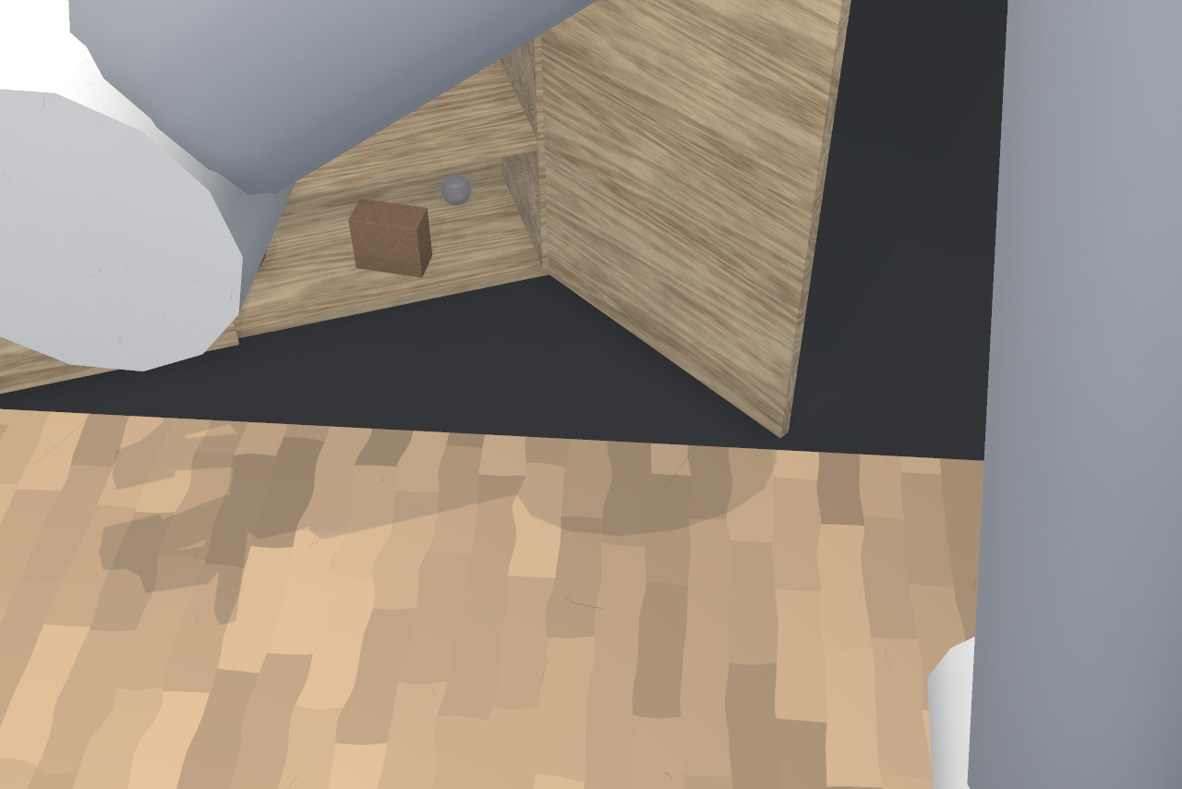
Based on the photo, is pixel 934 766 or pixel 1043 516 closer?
pixel 1043 516

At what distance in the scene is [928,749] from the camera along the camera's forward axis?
63.8 cm

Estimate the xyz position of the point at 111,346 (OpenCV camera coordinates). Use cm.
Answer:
(-12.5, -1.2, 36.9)

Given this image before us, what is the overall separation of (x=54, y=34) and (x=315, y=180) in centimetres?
137.1

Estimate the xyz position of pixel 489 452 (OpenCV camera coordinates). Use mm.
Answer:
(-55, 31, 763)

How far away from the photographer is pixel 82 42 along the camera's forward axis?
326 mm

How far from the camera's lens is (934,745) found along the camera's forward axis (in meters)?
0.47

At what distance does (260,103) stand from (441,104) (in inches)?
59.43

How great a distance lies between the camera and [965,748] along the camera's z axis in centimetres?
44.9

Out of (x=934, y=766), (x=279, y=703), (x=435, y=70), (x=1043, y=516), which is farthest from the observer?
(x=279, y=703)

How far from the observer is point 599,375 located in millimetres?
1756

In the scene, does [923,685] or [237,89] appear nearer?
[237,89]

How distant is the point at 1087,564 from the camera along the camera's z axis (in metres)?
0.32

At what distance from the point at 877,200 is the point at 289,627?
1.48 m

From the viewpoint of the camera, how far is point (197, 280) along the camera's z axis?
0.35 metres

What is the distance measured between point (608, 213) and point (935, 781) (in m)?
1.29

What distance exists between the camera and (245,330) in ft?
5.90

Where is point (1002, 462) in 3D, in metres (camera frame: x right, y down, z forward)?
(0.094, 0.015, 0.321)

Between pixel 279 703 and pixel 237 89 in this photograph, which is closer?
pixel 237 89

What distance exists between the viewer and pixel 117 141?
1.049 feet

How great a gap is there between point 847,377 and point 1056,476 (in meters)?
1.47

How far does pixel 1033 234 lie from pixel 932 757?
0.26 meters

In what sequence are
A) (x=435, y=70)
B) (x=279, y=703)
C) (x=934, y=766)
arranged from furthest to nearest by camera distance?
(x=279, y=703)
(x=934, y=766)
(x=435, y=70)
